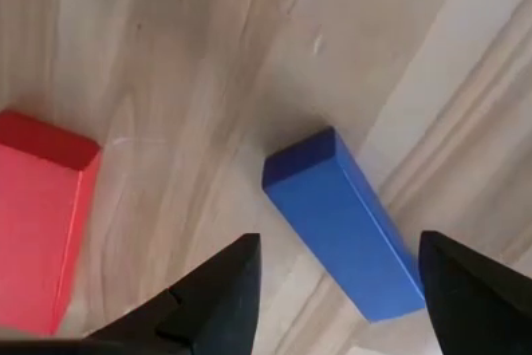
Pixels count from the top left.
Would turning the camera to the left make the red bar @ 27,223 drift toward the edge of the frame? no
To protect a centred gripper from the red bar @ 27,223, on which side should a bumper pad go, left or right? left
